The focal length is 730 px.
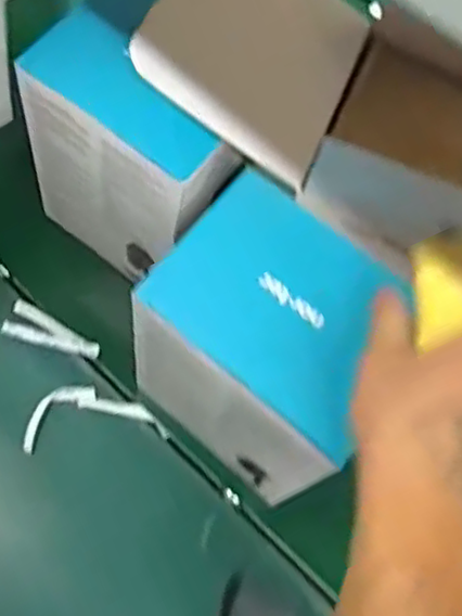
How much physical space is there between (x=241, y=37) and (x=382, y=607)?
400 millimetres

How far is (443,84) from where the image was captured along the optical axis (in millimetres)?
500

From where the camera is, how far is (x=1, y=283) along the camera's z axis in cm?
65.7

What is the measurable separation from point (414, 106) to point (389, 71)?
3.0 centimetres

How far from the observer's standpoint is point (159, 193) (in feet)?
1.60

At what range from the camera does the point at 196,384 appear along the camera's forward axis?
17.90 inches

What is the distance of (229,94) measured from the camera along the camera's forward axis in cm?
57.2

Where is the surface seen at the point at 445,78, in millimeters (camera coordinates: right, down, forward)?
(145, -158, 498)

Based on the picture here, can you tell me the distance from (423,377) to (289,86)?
0.32m

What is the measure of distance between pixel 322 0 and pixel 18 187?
39.3 cm

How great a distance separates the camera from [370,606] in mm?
311

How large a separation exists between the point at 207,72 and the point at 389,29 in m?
0.14

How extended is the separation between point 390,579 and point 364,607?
15 mm

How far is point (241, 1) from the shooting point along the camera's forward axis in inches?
20.56

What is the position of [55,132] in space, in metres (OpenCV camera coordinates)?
(-0.125, -0.125, 0.498)

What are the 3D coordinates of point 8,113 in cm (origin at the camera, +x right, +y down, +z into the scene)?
(-17.7, -15.5, 55.0)

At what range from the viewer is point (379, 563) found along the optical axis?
31.4cm

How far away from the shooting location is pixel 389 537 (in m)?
0.31
